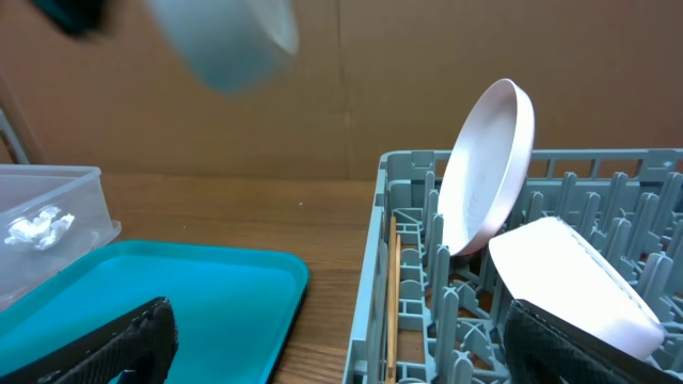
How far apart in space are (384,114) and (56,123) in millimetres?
729

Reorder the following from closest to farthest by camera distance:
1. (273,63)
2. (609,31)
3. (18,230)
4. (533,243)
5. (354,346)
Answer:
(354,346) < (273,63) < (533,243) < (18,230) < (609,31)

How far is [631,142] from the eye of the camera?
52.0cm

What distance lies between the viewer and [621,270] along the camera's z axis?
1.116 ft

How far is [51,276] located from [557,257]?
539mm

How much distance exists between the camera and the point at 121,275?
41.9cm

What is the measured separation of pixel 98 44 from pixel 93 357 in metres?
0.78

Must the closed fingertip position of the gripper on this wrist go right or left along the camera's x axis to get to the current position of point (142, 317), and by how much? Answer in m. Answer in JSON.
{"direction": "left", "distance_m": 0.046}

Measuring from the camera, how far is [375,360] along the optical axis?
0.21 m

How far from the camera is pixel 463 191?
40.1 centimetres

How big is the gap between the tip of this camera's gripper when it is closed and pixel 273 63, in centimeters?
17.4

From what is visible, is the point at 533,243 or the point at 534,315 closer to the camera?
the point at 534,315

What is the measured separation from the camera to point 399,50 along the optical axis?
1.741ft

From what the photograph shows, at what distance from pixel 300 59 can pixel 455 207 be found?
35.2cm

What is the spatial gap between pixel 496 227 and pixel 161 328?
255 millimetres

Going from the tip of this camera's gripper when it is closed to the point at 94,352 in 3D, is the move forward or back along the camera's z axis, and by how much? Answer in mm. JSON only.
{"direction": "back", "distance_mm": 29}

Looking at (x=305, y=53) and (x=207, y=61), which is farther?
(x=305, y=53)

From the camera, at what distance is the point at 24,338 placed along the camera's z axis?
13.27 inches

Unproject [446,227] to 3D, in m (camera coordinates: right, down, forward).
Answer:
(0.121, 0.041, 0.385)

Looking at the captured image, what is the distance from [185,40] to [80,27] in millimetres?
64

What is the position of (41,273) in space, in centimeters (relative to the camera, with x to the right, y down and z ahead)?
(-35.4, 9.9, 40.8)

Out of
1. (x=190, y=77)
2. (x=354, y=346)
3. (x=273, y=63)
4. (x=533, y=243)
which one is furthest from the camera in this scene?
(x=190, y=77)

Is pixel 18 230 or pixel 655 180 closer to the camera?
pixel 18 230

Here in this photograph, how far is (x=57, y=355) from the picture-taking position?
63 mm

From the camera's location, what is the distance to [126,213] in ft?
1.91

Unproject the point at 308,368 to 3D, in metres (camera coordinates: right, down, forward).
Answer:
(-0.025, 0.150, 0.290)

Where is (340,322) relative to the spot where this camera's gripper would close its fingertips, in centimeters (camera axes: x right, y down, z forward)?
(0.3, 9.3, 23.9)
